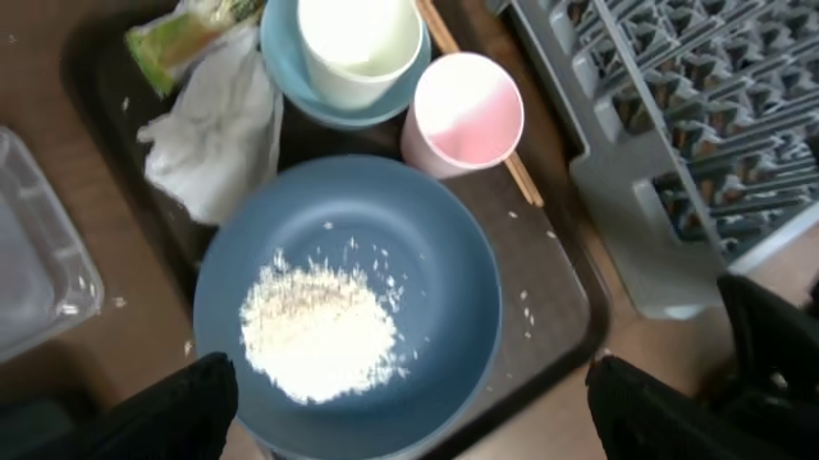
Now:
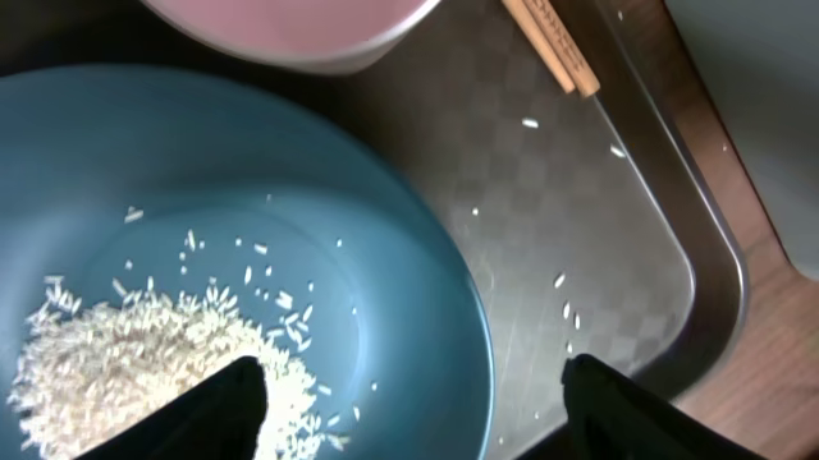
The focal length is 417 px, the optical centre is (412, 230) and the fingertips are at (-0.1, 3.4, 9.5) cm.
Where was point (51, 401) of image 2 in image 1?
[261, 317]
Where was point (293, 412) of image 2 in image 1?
[383, 347]
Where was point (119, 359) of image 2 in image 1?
[305, 298]
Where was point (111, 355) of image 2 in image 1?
[301, 296]
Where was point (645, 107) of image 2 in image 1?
[563, 217]
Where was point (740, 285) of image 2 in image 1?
[610, 309]
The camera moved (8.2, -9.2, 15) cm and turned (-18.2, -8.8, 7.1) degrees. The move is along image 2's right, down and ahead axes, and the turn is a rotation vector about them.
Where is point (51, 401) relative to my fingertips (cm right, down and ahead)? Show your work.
Match in image 1: (261, 317)
Lens distortion: small
Without the rotation = (261, 317) rotated by (18.2, 8.8, -7.1) degrees = (336, 195)
Disparity in x = 336 - 51 = 285 px
Pixels from centre = 336 - 412 = -76 px
Depth = (focal length · move right - pixels from centre · move ahead) / disparity = (417 · 8.2 - (-76) · 15) / 285 = (3419.4 - (-1140)) / 285 = 4559.4 / 285 = 16.0 cm
Right of the camera ≈ -14.0 cm
Down from the camera ≈ 6.7 cm
Offset = (right, down, depth) - fingertips = (-14.0, 6.7, 16.0) - (-0.1, 3.4, 9.5) = (-13.9, 3.3, 6.5) cm
Would closing now pinch that exact spot? no
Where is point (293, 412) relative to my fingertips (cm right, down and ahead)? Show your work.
Match in image 1: (383, 347)
Lens distortion: small
Without the rotation = (383, 347) rotated by (18.2, 8.8, -7.1) degrees = (454, 210)
Disparity in y = 210 - 412 = -202 px
Pixels from centre = 210 - 230 = -20 px
Depth = (focal length · move down - pixels from centre · move ahead) / disparity = (417 · (-9.2) - (-20) · 15) / (-202) = (-3836.4 - (-300)) / (-202) = -3536.4 / (-202) = 17.5 cm
Right of the camera = (x - centre x) · depth / focal length = (293 - 412) · 17.5 / 417 = -5.0 cm
Down from the camera = (y - centre y) · depth / focal length = (412 - 230) · 17.5 / 417 = 7.6 cm
Offset = (right, down, depth) - fingertips = (-5.0, 7.6, 17.5) - (-0.1, 3.4, 9.5) = (-4.9, 4.2, 8.0) cm
Would closing now pinch that exact spot? no
